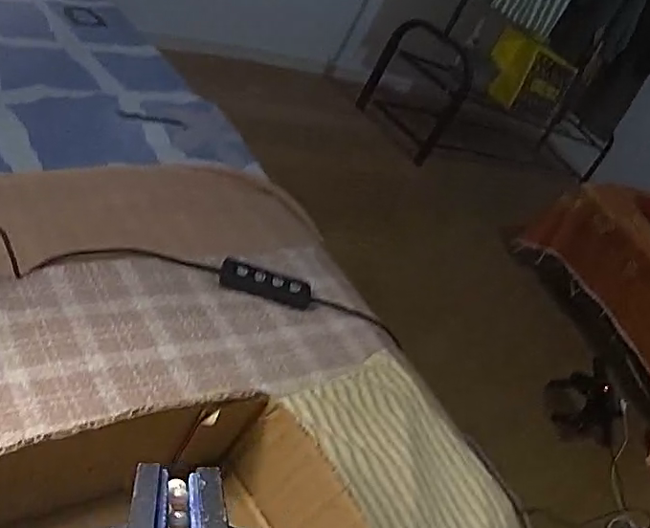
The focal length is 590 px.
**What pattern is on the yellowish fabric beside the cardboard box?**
Thin stripes

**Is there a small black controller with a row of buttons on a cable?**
Yes

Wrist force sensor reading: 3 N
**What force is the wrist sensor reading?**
3 N

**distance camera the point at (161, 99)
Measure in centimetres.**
65.7 centimetres

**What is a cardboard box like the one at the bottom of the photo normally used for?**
Storing or shipping things

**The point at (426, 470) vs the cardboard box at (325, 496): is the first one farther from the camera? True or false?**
true

